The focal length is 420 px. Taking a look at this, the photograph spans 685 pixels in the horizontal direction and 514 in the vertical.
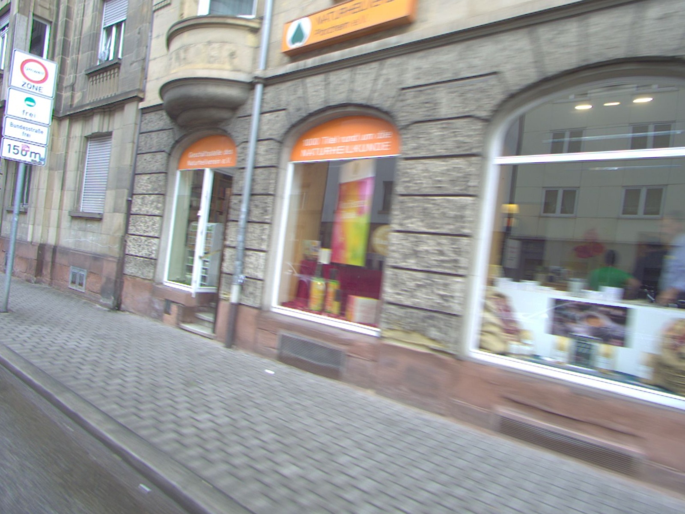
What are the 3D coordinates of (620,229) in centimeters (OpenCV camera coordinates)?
(496, -47, 743)

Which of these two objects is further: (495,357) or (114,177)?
(114,177)

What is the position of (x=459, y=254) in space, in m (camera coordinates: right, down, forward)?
(1.16, -0.02, 4.18)

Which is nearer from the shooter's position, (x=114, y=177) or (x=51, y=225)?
(x=114, y=177)

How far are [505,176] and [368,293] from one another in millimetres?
2240

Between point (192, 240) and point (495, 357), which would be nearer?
point (495, 357)

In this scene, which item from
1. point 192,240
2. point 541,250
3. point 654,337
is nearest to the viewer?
point 654,337

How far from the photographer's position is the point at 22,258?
37.0 feet

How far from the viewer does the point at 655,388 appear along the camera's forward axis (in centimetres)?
354

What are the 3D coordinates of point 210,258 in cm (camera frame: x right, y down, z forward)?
(-238, 4, 770)

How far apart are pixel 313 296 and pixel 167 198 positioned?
367 centimetres

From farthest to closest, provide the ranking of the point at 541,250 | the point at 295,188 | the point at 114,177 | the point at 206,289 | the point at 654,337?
1. the point at 541,250
2. the point at 114,177
3. the point at 206,289
4. the point at 295,188
5. the point at 654,337

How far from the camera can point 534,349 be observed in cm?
436

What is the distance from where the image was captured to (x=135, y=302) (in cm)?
804

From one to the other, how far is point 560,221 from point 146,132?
811 centimetres

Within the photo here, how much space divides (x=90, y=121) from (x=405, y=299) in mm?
9265

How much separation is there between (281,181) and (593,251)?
18.9 feet

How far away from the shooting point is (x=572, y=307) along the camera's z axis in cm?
417

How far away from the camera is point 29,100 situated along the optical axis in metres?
7.19

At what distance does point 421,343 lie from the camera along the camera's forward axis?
14.3ft

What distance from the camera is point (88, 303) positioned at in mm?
9040

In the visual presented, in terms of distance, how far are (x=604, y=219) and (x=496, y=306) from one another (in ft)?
15.5

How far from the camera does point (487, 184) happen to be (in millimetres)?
4194
